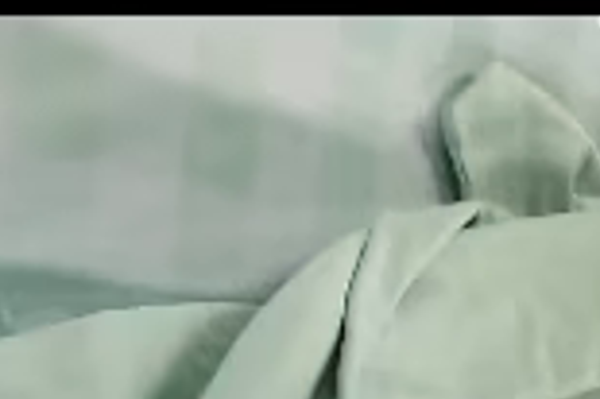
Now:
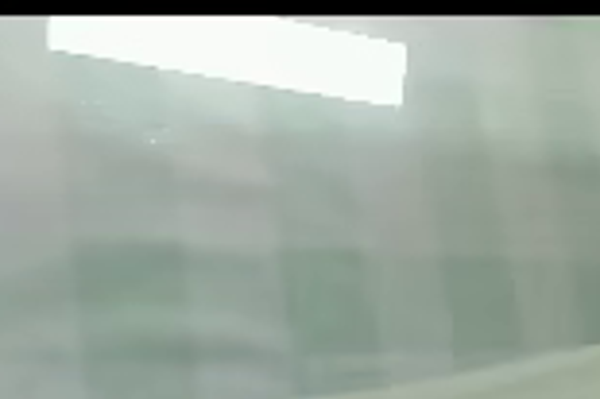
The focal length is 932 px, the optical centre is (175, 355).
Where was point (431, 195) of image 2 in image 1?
out of view
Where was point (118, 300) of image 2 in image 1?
out of view
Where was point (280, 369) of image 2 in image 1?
out of view
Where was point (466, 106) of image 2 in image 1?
out of view
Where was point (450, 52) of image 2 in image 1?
out of view
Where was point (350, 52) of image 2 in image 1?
out of view
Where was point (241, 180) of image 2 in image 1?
out of view
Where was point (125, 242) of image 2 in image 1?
out of view
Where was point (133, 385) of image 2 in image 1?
out of view
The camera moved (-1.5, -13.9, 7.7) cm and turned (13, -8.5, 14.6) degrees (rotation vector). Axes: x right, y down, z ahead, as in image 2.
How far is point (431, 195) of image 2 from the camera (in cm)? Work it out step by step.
In image 1: out of view, so can't triangulate
Depth by eye ≈ 36.9 cm
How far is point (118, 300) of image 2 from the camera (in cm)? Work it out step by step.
In image 1: out of view, so can't triangulate
Depth by eye ≈ 28.4 cm
